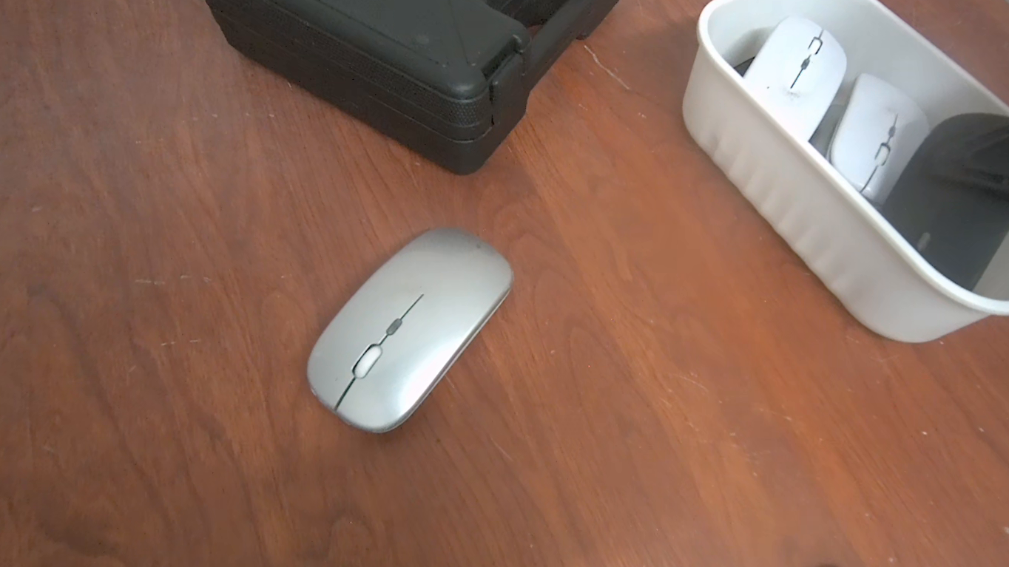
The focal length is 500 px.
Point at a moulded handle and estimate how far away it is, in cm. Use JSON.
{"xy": [564, 32], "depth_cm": 32.5}
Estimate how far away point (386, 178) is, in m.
0.30
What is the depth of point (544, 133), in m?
0.34
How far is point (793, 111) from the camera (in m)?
0.32
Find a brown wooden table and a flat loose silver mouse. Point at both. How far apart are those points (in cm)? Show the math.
Brown wooden table: at (640, 500), depth ≈ 23.8 cm
Flat loose silver mouse: at (410, 327), depth ≈ 23.2 cm
Difference in the image plane ≈ 13.3 cm
Depth difference = 23.8 − 23.2 = 0.6 cm
Distance = √(difference in the image plane² + depth difference²) = √(13.3² + 0.6²) = 13.3 cm
